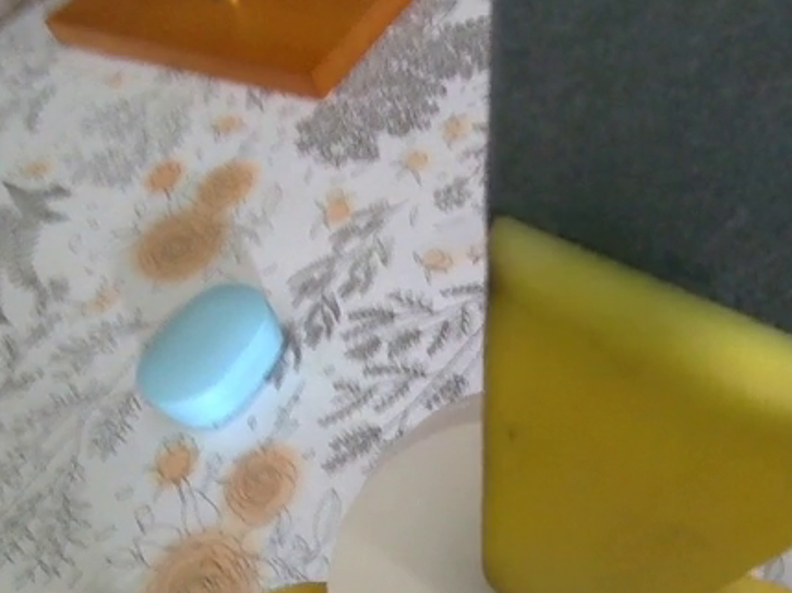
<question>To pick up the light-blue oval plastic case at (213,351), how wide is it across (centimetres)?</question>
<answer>roughly 5.7 centimetres</answer>
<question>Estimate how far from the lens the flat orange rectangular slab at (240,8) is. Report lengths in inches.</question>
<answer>roughly 17.0 inches</answer>
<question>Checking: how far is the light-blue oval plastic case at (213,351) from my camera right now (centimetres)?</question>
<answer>roughly 27.4 centimetres</answer>
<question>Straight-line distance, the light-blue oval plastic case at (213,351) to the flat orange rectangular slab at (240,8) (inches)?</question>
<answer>roughly 10.5 inches</answer>
